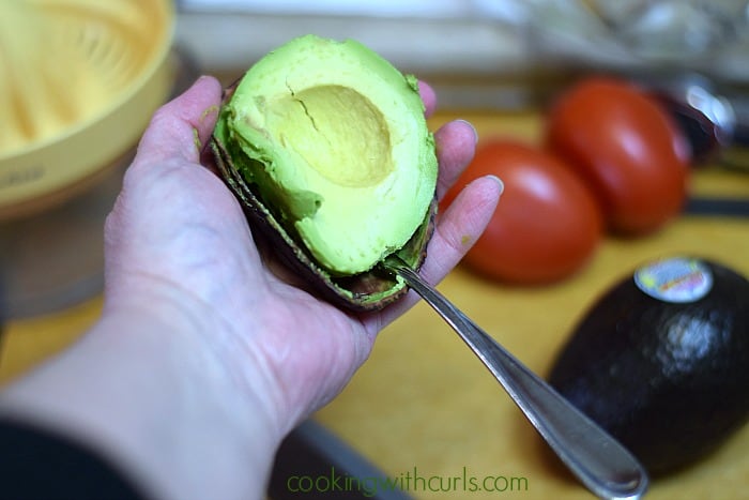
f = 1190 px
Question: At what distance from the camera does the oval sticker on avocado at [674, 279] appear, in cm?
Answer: 42.6

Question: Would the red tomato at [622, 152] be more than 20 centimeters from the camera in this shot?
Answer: Yes

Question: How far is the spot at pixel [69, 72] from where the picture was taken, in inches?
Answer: 20.2

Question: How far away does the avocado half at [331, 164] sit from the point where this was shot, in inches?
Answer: 14.8

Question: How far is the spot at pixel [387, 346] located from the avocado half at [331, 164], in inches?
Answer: 4.3

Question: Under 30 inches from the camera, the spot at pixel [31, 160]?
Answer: Yes

